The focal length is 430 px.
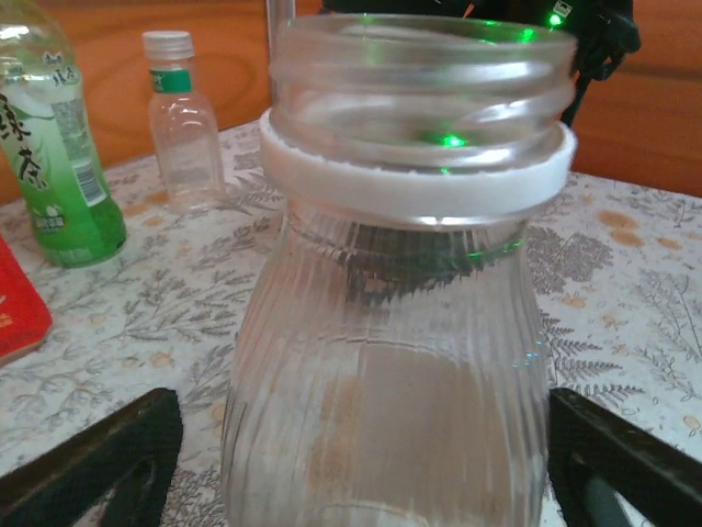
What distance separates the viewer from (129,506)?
0.080 meters

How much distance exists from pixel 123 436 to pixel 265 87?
80.7 centimetres

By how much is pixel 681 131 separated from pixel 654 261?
25.6cm

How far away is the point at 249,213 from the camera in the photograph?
1.442 ft

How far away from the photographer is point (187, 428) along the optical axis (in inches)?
9.03

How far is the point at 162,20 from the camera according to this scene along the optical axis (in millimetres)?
583

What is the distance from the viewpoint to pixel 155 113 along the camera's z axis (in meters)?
0.386

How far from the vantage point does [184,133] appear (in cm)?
39.4

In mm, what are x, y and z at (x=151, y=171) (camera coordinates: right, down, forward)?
(-247, -112, 526)

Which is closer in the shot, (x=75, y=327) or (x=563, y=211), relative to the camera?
(x=75, y=327)

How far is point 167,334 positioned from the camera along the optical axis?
28.9cm

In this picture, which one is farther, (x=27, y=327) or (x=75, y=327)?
(x=75, y=327)

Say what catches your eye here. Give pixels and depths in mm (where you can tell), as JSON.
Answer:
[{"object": "ribbed clear bottle", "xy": [395, 329]}, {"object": "green bottle", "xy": [55, 154], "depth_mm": 304}, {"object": "small clear bottle", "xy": [181, 121]}]

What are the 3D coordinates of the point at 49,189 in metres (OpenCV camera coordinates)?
(-0.223, -0.054, 0.313)

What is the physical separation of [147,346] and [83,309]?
0.230ft

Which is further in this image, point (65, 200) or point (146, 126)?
point (146, 126)

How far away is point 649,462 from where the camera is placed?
0.198 ft

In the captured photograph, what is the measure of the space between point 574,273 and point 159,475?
36.1 cm
